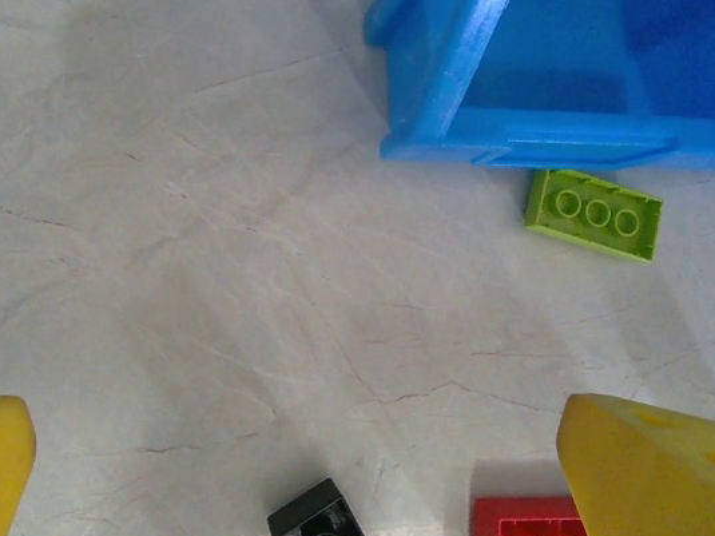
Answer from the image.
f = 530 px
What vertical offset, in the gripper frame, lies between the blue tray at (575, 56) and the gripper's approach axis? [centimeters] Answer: Looks like 3.4 cm up.
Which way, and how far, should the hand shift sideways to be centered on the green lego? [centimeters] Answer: 13.8 cm to the right, approximately.
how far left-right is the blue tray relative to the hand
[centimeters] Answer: About 14.2 cm to the right, I think.
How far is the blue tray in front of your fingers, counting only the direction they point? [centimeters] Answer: It's 20.3 cm.
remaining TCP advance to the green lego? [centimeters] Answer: Around 15.5 cm to go.
